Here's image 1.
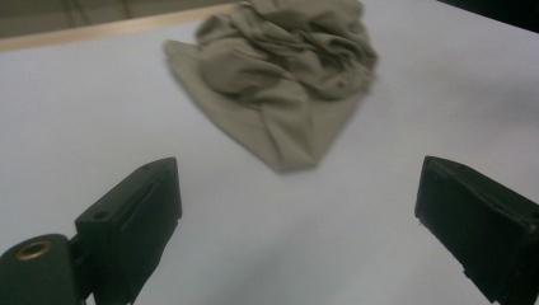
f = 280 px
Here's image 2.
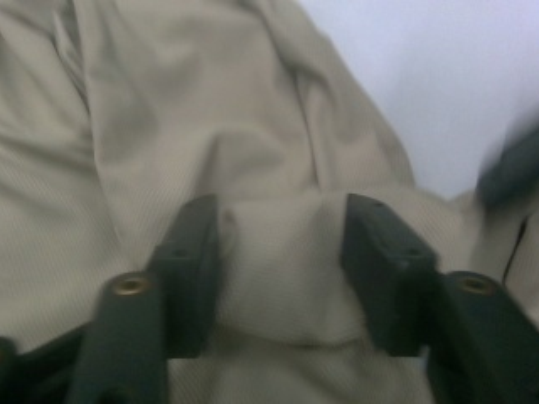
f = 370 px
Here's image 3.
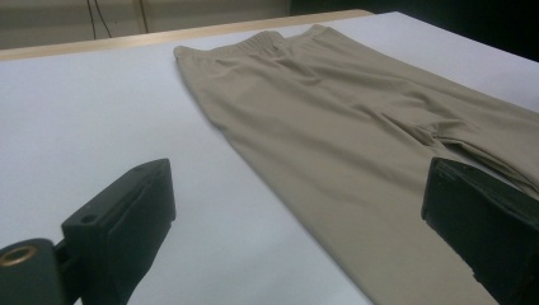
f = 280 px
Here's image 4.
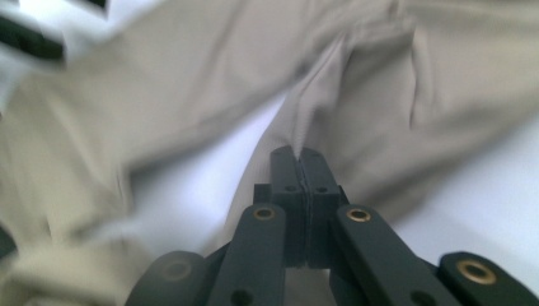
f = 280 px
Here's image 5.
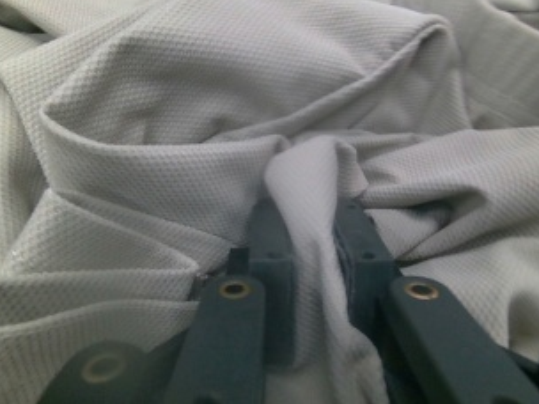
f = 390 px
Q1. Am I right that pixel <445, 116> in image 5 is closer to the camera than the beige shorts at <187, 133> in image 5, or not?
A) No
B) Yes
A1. A)

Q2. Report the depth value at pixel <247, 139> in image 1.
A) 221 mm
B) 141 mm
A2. A)

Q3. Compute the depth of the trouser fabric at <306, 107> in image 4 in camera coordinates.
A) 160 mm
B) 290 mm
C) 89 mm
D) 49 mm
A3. A)

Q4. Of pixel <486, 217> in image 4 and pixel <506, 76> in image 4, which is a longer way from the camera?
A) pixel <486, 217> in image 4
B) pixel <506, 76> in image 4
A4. B)

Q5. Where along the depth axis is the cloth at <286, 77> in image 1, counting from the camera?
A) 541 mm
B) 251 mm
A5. B)

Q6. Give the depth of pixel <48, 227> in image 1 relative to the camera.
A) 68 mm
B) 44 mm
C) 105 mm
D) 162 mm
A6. D)

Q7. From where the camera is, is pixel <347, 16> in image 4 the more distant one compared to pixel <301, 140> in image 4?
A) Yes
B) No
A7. A)

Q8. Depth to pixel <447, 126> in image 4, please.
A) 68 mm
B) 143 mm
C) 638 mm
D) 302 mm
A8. B)

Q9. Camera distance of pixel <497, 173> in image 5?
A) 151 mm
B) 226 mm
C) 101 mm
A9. C)

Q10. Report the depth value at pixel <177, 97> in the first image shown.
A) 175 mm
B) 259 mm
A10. B)

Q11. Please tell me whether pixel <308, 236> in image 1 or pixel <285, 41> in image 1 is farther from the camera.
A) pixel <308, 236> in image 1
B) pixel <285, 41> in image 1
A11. B)

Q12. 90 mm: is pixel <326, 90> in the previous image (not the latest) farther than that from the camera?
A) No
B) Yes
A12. B)

